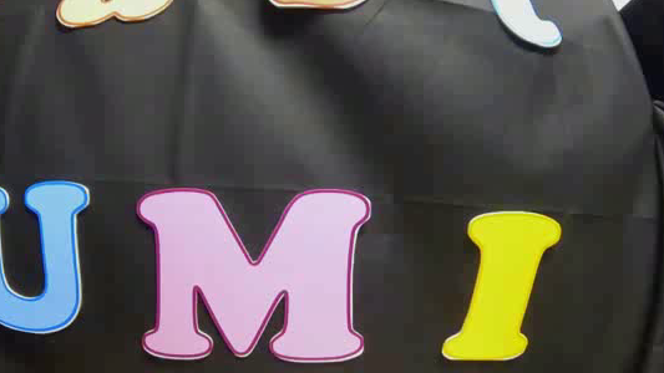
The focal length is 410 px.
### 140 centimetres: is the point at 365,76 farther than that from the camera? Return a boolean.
False

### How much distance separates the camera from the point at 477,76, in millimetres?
The point at 477,76 sits about 630 millimetres away.

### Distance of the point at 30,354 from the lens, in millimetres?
The depth is 539 millimetres.

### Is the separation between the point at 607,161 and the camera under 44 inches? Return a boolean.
True

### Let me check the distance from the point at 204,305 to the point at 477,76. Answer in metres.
They're about 0.615 metres apart.

